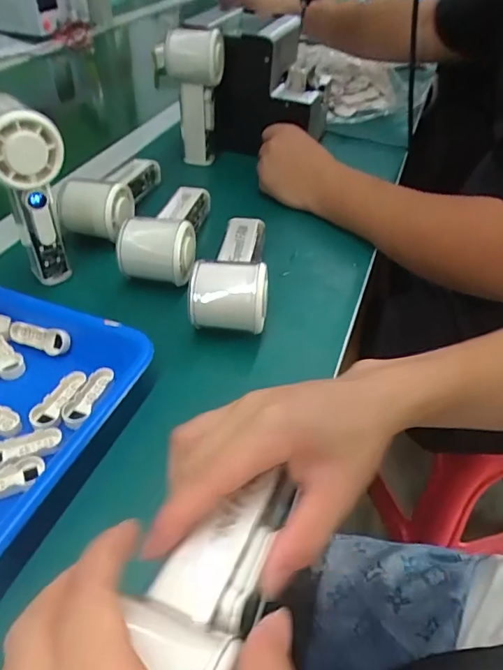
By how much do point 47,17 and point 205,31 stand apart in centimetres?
74.1

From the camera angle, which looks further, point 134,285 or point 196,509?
point 134,285

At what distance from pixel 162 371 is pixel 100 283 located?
0.451ft

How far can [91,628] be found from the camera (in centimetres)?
14.0

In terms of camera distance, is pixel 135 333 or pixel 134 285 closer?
pixel 135 333

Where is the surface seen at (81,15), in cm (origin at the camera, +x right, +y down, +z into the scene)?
(-39.6, -74.6, 113.2)

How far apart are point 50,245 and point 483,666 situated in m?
0.48

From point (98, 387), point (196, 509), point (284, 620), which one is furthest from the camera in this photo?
point (98, 387)

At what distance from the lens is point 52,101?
48.48 inches

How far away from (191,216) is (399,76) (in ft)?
1.80

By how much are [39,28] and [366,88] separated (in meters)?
0.80

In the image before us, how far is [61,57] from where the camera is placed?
1066 millimetres

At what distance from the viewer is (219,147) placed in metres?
0.70

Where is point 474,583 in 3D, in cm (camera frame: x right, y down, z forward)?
(18.9, 21.1, 41.3)

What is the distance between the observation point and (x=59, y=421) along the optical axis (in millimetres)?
327

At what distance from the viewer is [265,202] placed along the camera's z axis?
1.828 feet

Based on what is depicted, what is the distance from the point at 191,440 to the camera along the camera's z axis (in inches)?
9.95

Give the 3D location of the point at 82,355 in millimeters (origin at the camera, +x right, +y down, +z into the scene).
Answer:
(-132, 16, 378)

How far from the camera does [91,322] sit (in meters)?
0.38

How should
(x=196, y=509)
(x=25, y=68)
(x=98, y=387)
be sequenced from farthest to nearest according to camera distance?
(x=25, y=68) > (x=98, y=387) > (x=196, y=509)

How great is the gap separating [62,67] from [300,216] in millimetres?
870

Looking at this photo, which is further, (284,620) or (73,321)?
(73,321)

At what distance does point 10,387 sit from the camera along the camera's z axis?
0.36 m
